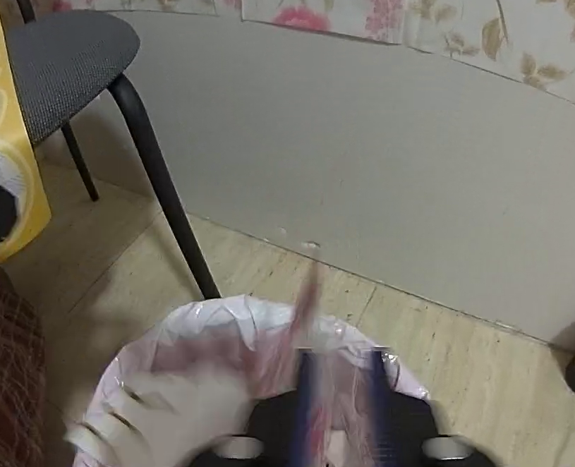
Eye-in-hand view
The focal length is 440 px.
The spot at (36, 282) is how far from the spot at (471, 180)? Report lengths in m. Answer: 0.771 m
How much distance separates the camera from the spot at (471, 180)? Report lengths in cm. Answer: 51.7 cm
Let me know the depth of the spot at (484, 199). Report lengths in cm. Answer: 52.5 cm
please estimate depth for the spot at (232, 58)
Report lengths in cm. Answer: 57.3 cm
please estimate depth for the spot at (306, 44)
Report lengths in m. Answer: 0.508 m
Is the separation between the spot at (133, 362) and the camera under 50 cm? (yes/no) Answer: yes
